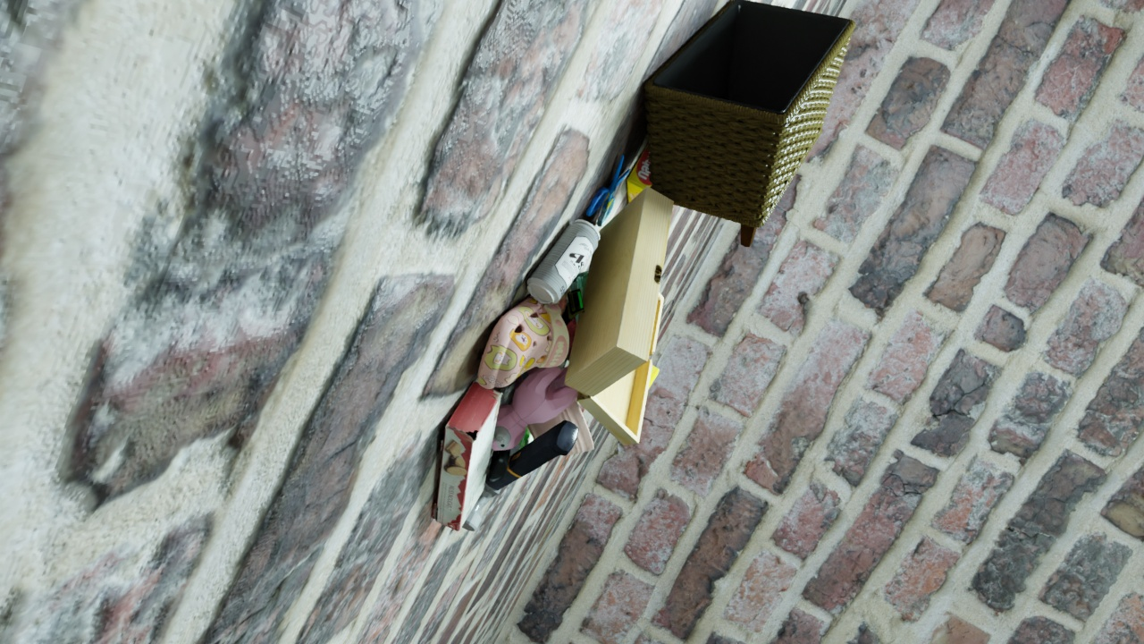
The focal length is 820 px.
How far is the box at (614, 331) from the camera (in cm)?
107.2
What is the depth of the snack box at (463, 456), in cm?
104.4
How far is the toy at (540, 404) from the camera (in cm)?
111.4
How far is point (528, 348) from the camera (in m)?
0.932
